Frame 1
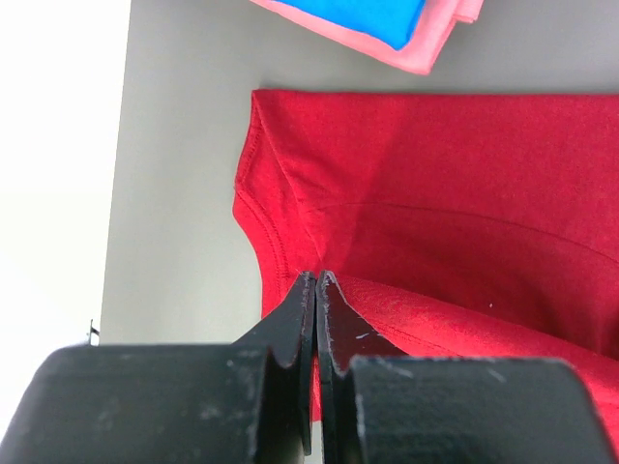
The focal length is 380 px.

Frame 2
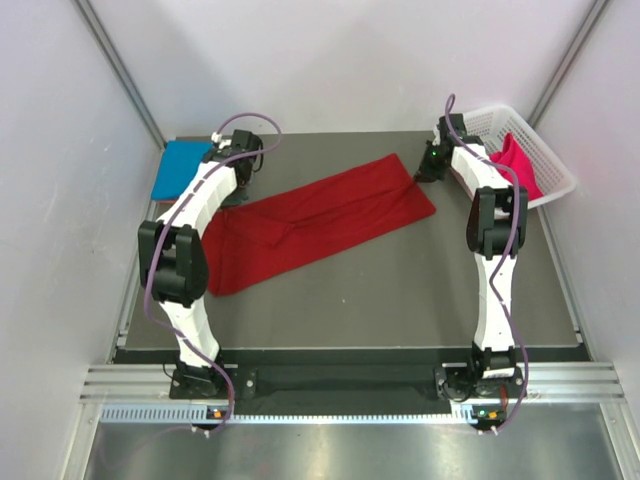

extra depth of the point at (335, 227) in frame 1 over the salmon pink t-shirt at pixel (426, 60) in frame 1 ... 6.6 cm
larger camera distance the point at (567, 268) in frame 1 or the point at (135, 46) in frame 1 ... the point at (135, 46) in frame 1
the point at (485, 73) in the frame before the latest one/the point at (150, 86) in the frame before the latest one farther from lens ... the point at (150, 86) in the frame before the latest one
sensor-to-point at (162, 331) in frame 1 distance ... 38.1 cm
